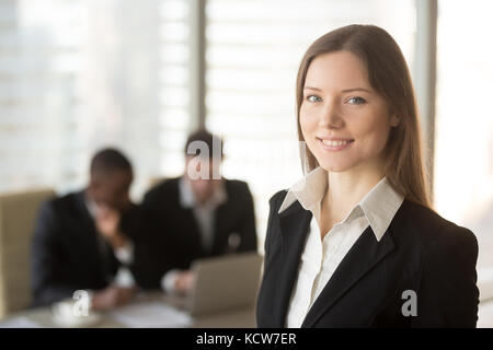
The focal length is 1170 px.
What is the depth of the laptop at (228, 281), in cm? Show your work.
Endpoints: (192, 285), (259, 284)
True span ≈ 17.2 cm
Span in the image = √((259 − 192)² + (285 − 284)²) = 67 px
Depth = focal length × true span / span in the image = 1170 × 17.2 / 67 = 300.4 cm
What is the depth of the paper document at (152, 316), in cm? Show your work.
Endpoints: (112, 316), (191, 317)
True span ≈ 21.0 cm
Span in the image = √((191 − 112)² + (317 − 316)²) = 79 px
Depth = focal length × true span / span in the image = 1170 × 21.0 / 79 = 311.0 cm
